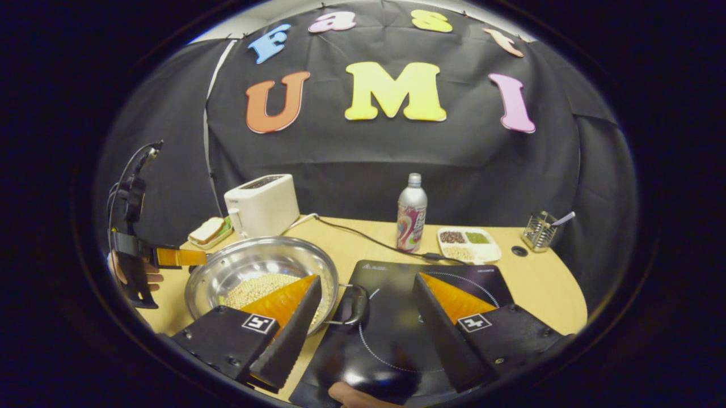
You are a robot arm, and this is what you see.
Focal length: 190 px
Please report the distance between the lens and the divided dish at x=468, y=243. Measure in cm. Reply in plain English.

The distance between the lens and the divided dish at x=468, y=243 is 41.3 cm.

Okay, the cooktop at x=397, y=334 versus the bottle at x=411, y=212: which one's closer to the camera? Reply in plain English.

Of the cooktop at x=397, y=334 and the bottle at x=411, y=212, the lower depth value goes to the cooktop.

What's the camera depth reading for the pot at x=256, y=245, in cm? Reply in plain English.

From the lens, the pot at x=256, y=245 is about 31.7 cm away.

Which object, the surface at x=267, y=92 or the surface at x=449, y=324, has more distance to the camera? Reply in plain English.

Measured from the camera, the farther of the surface at x=267, y=92 and the surface at x=449, y=324 is the surface at x=267, y=92.

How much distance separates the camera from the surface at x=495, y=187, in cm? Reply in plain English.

The depth of the surface at x=495, y=187 is 56.5 cm.

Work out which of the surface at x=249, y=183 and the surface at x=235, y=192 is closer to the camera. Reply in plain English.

Between the surface at x=249, y=183 and the surface at x=235, y=192, the lens is nearest to the surface at x=235, y=192.

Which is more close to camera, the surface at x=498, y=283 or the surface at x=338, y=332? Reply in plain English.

Of the surface at x=498, y=283 and the surface at x=338, y=332, the camera is closer to the surface at x=338, y=332.

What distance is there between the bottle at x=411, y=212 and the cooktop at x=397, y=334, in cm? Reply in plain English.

A straight line from the bottle at x=411, y=212 to the cooktop at x=397, y=334 would be 27.7 cm long.

